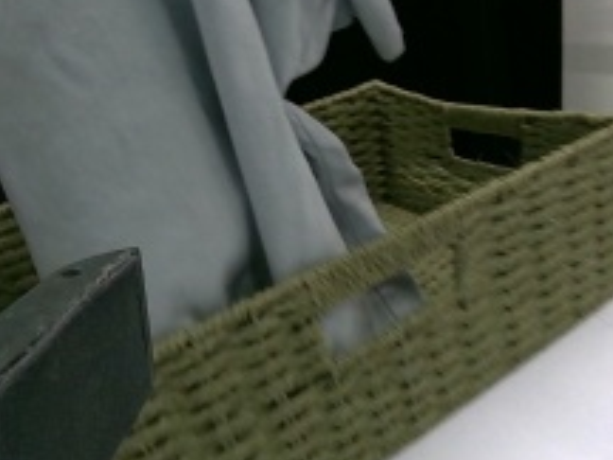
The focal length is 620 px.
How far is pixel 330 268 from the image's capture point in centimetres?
26.1

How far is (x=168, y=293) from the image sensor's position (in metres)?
0.252

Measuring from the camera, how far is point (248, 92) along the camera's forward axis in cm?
23.6

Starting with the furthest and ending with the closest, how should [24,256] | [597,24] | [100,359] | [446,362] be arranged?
[597,24], [24,256], [446,362], [100,359]

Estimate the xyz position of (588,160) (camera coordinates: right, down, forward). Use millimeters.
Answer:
(158, -39, 330)

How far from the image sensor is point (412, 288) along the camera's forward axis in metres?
0.295

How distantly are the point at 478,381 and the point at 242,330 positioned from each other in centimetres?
15.2

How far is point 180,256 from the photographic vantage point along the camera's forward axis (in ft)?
0.829

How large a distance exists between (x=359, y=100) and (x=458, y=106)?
0.105m

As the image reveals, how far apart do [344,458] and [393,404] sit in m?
0.034

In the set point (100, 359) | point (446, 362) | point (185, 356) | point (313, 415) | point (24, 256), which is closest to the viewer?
point (100, 359)

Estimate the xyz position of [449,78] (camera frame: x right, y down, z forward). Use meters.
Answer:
(0.363, -0.382, 1.529)

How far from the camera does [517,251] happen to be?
0.320m

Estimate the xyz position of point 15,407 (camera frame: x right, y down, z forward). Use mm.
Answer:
(-29, 18, 66)

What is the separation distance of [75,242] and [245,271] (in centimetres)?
6.7

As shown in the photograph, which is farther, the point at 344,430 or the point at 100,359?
the point at 344,430

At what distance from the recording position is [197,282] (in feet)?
0.837

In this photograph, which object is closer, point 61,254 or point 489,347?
point 61,254

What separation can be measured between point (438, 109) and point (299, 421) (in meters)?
0.297

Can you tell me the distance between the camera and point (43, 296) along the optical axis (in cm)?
8.3

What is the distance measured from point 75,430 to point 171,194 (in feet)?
0.584

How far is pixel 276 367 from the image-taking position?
25.9 centimetres

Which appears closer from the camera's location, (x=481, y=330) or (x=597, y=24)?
(x=481, y=330)
